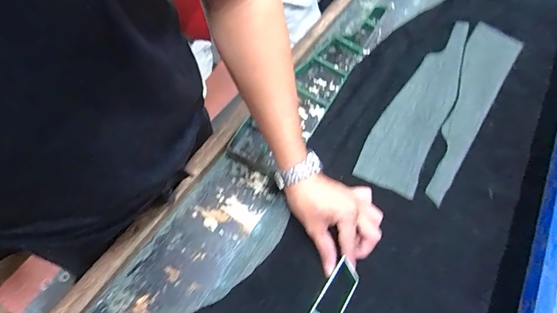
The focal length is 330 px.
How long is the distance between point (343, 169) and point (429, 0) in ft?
1.745

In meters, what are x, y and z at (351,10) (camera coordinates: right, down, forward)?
(0.165, -0.332, 0.749)

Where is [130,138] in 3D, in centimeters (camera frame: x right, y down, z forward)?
(-12.4, -1.5, 27.6)

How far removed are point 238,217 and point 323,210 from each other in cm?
13.9

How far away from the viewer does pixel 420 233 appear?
46.4cm

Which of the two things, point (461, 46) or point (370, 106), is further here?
point (461, 46)

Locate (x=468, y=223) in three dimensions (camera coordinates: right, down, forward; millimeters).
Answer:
(270, 95, 469)

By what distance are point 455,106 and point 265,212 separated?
39.7 centimetres

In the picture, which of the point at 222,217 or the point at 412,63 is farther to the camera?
the point at 412,63

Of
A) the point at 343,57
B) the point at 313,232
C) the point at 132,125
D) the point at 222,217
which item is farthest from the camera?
the point at 343,57

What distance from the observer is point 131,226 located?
0.436m

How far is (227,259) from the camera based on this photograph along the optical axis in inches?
18.08

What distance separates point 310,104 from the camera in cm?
60.2

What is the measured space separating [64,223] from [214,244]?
0.640 ft

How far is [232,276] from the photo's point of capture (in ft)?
1.403

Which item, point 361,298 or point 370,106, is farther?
point 370,106

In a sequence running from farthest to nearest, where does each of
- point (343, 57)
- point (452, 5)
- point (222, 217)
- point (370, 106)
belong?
point (452, 5), point (343, 57), point (370, 106), point (222, 217)

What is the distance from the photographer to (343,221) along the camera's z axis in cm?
41.4

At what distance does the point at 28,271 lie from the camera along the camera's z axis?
1305 millimetres

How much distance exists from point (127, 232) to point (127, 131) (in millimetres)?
218

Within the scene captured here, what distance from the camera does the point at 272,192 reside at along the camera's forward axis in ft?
1.681

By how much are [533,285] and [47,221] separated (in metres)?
0.486

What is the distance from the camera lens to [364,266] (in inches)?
17.50
